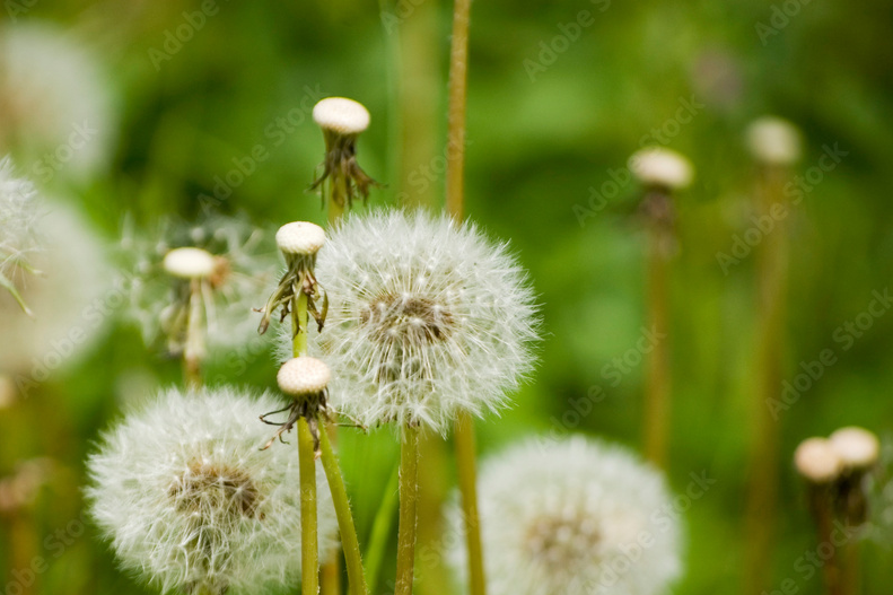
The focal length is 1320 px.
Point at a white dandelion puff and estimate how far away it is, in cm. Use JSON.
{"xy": [204, 498], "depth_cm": 25.1}
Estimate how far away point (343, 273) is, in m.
0.25
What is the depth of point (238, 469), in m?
0.25
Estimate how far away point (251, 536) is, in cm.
24.9
